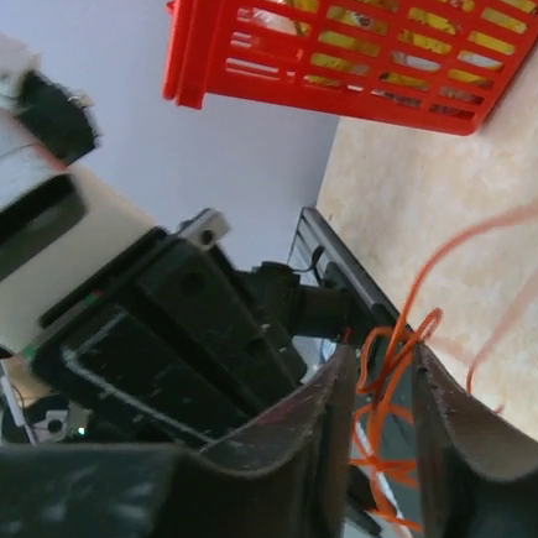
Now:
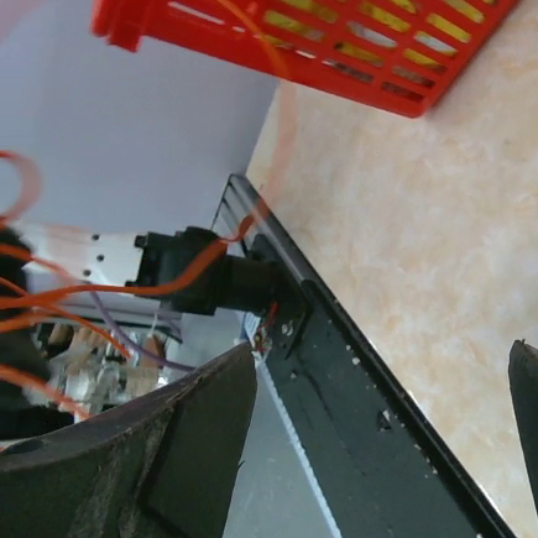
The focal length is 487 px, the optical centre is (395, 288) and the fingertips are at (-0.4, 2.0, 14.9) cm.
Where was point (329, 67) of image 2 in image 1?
[379, 97]
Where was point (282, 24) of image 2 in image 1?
[328, 63]
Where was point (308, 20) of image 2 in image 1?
[352, 57]
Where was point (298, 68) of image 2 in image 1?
[349, 102]
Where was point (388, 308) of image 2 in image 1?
[456, 327]
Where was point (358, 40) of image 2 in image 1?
[402, 68]
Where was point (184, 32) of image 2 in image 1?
[243, 85]
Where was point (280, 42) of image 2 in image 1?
[328, 81]
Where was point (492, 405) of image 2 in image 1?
out of view
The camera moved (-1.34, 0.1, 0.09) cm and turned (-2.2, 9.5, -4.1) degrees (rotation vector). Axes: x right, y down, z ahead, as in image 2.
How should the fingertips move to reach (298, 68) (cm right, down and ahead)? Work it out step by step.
Same point in image 1: (349, 102)
Lens distortion: small
Corrected for the turn = (349, 102) rotated by (2.2, -9.5, 4.1) degrees = (279, 69)
Shift in x = 279 - 298 = -19 px
Pixels from centre = 279 - 395 = -116 px
Depth = (focal length * move right - pixels from centre * move ahead) / shift = (487 * (-1.34) - (-116) * 0.09) / (-19) = (-652.58 - (-10.44)) / (-19) = -642.14 / (-19) = 33.8 cm
Right of the camera = (x - centre x) * depth / focal length = (298 - 395) * 33.8 / 487 = -6.7 cm
Down from the camera = (y - centre y) * depth / focal length = (68 - 288) * 33.8 / 487 = -15.3 cm
From the fingertips = (right, down, depth) - fingertips = (-6.7, -15.3, 33.8) - (-0.4, 2.0, 14.9) = (-6.3, -17.3, 18.9) cm
Between the fingers? no
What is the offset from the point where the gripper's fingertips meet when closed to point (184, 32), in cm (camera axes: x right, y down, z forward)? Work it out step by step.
Same point in image 1: (243, 85)
Lens distortion: small
Corrected for the turn = (243, 85) rotated by (2.2, -9.5, 4.1) degrees = (162, 34)
Shift in x = 162 - 184 = -22 px
Pixels from centre = 162 - 395 = -233 px
Depth = (focal length * move right - pixels from centre * move ahead) / shift = (487 * (-1.34) - (-233) * 0.09) / (-22) = (-652.58 - (-20.97)) / (-22) = -631.61 / (-22) = 28.7 cm
Right of the camera ≈ -12.6 cm
Down from the camera ≈ -15.3 cm
From the fingertips = (right, down, depth) - fingertips = (-12.6, -15.3, 28.7) - (-0.4, 2.0, 14.9) = (-12.2, -17.3, 13.8) cm
Between the fingers? no
